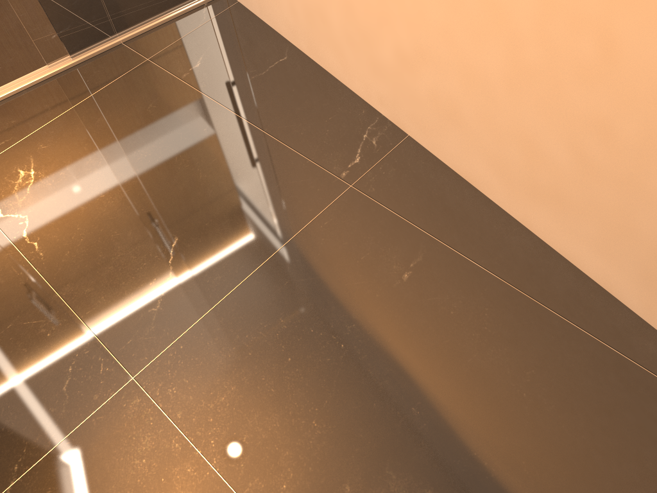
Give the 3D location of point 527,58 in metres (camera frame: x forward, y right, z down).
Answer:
(1.50, 0.52, -0.50)

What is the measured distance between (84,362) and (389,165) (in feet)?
4.12

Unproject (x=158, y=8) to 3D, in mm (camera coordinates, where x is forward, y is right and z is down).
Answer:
(2865, -858, -1200)

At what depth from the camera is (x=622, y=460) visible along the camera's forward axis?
1.46m

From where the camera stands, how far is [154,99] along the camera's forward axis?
2557mm

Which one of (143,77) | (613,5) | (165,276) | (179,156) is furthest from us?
(143,77)

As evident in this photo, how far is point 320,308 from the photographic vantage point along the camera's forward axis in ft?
5.98

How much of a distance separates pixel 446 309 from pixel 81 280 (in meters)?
1.26

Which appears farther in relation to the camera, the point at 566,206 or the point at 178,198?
the point at 178,198

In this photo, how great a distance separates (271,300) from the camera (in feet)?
6.10

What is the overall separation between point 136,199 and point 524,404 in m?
1.56

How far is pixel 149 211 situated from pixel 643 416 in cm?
175

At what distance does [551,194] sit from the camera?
5.62 ft

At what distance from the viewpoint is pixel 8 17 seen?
314cm

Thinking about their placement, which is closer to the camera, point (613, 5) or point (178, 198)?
point (613, 5)

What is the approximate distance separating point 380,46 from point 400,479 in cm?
145

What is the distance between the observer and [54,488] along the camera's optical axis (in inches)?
62.2

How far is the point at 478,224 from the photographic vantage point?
194 cm

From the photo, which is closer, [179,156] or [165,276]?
[165,276]

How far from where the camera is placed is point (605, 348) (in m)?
1.63

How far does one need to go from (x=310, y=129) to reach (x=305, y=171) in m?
0.23

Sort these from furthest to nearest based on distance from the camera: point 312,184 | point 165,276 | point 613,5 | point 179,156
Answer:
point 179,156 > point 312,184 > point 165,276 > point 613,5

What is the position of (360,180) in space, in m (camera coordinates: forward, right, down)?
(2.13, 0.12, -0.25)
